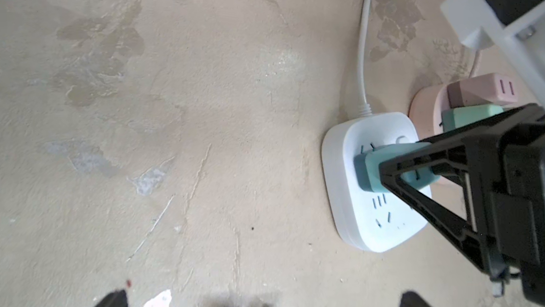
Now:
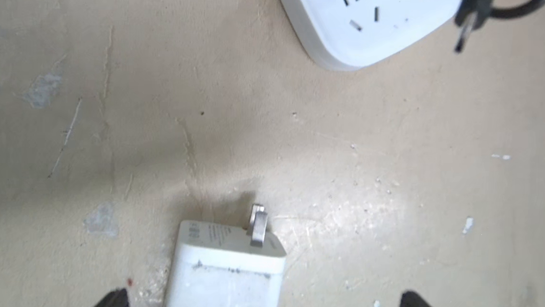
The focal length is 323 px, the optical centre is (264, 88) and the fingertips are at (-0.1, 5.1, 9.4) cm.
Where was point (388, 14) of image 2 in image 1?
[394, 218]
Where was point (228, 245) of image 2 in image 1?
out of view
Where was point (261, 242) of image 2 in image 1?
out of view
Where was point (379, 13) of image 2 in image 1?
[390, 216]
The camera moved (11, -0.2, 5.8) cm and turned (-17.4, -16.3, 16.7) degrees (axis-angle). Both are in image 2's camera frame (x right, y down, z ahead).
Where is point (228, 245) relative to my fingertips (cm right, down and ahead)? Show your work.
In image 1: out of view, so can't triangulate
Depth by eye ≈ 15.5 cm
Right of the camera ≈ -1.7 cm
Down from the camera ≈ 7.1 cm
Offset = (right, down, depth) − fingertips = (-1.7, 7.1, 15.5) − (-0.1, 5.1, 9.4) = (-1.6, 2.0, 6.1) cm
If I closed now, would that point be between the fingertips? no
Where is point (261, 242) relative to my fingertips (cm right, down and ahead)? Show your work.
In image 1: out of view, so can't triangulate
Depth by eye ≈ 16.1 cm
Right of the camera ≈ -0.1 cm
Down from the camera ≈ 7.2 cm
Offset = (right, down, depth) − fingertips = (-0.1, 7.2, 16.1) − (-0.1, 5.1, 9.4) = (0.0, 2.1, 6.7) cm
If I closed now, would that point be between the fingertips? no
